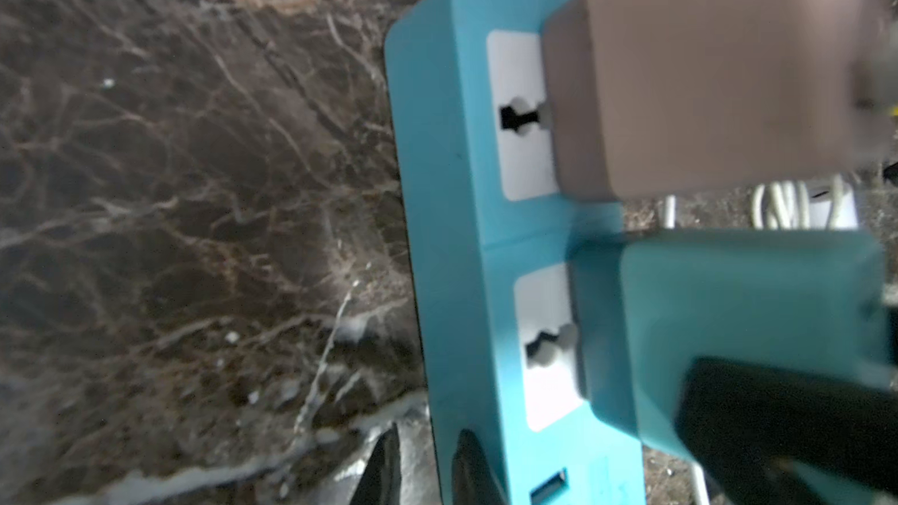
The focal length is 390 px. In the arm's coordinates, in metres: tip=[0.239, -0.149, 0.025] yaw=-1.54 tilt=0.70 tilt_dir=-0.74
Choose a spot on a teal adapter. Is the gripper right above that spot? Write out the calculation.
Teal adapter: pixel (744, 326)
Going straight down, the gripper lands at: (398, 426)
Offset right in the image ≈ 0.027 m
Offset up in the image ≈ 0.035 m
Image right, in the arm's axes = (cos(yaw), sin(yaw)) = (cos(-1.54), sin(-1.54)) = (0.031, -1.000)
Image up, in the arm's axes = (-sin(yaw), cos(yaw)) = (1.000, 0.031)
Move = offset right × image right + offset up × image up = 0.027 × (0.031, -1.000) + 0.035 × (1.000, 0.031) = (0.036, -0.026) m
Target = tip + move = (0.239, -0.149) + (0.036, -0.026) = (0.275, -0.175) m
Distance to move = √(0.036² + (-0.026)²) = 0.044 m
Lined up (within 0.02 m)? 0.044 ≥ 0.02, so no
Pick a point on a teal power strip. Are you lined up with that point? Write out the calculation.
Teal power strip: pixel (445, 253)
Going straight down, the gripper lands at: (398, 426)
Offset right in the image ≈ 0.001 m
Offset up in the image ≈ 0.045 m
Image right, in the arm's axes = (cos(yaw), sin(yaw)) = (cos(-1.54), sin(-1.54)) = (0.031, -1.000)
Image up, in the arm's axes = (-sin(yaw), cos(yaw)) = (1.000, 0.031)
Move = offset right × image right + offset up × image up = 0.001 × (0.031, -1.000) + 0.045 × (1.000, 0.031) = (0.045, 0.000) m
Target = tip + move = (0.239, -0.149) + (0.045, 0.000) = (0.284, -0.149) m
Distance to move = √(0.045² + 0.000²) = 0.045 m
Lined up (within 0.02 m)? 0.045 ≥ 0.02, so no
